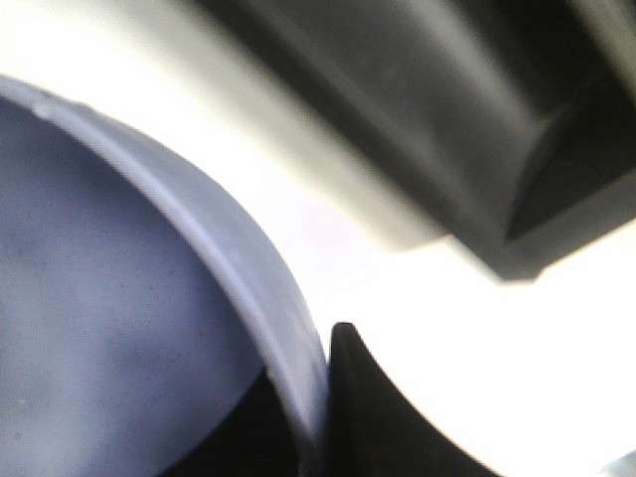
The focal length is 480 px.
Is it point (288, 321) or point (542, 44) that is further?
point (542, 44)

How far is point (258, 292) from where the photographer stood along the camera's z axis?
0.311ft

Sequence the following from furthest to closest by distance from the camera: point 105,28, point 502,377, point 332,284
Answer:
point 502,377, point 332,284, point 105,28

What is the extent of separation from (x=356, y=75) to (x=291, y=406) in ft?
0.687

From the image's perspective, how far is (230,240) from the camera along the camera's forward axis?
95 millimetres

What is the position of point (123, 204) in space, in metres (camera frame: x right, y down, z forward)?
(-0.056, -0.007, 0.138)

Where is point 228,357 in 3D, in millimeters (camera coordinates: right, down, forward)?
(-28, 39, 148)

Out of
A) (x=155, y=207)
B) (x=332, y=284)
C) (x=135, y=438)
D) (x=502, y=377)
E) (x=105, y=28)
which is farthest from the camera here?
(x=502, y=377)

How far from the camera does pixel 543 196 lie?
29.1 cm

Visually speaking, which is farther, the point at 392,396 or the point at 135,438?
the point at 135,438

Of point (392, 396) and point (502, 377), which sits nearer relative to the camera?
point (392, 396)

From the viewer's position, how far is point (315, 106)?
25.2 cm

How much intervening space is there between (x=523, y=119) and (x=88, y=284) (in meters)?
0.268

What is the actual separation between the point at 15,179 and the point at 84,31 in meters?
0.185

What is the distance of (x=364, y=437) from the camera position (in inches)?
2.74

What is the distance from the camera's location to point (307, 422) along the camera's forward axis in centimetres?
8.1

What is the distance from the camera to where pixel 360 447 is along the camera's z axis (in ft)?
0.221

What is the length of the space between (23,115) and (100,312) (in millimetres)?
66

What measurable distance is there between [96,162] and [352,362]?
0.085m

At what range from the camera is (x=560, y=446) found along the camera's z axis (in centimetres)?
57.7

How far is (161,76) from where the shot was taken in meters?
0.296

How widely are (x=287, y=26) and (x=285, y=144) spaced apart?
10.4cm

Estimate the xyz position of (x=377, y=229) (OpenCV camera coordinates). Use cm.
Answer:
(4.3, 0.1, 37.5)
